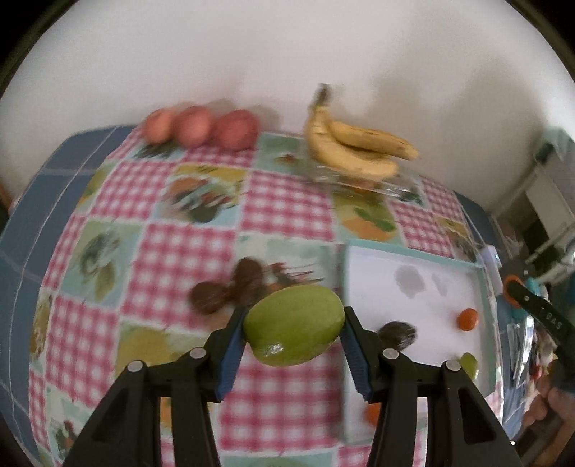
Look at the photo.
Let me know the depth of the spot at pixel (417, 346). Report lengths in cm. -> 22.9 centimetres.
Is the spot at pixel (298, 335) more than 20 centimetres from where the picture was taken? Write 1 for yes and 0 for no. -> 0
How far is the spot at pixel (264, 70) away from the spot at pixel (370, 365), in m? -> 0.431 metres.
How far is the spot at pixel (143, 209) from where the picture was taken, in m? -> 0.245 metres.
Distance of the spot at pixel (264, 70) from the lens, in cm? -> 29.0 centimetres.
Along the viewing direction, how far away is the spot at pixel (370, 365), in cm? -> 6.8 centimetres.
